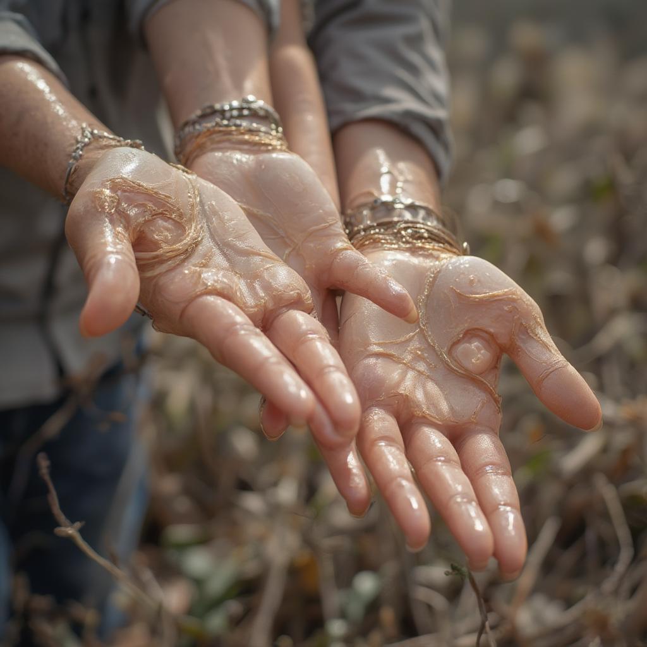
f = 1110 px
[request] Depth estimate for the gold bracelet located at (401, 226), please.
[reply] 56.0 centimeters
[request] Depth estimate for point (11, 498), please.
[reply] 68.8 centimeters
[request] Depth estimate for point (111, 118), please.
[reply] 59.6 centimeters
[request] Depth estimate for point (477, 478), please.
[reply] 47.9 centimeters
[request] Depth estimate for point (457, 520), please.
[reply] 45.4 centimeters
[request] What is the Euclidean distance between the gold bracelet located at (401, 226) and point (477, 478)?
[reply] 14.4 centimeters
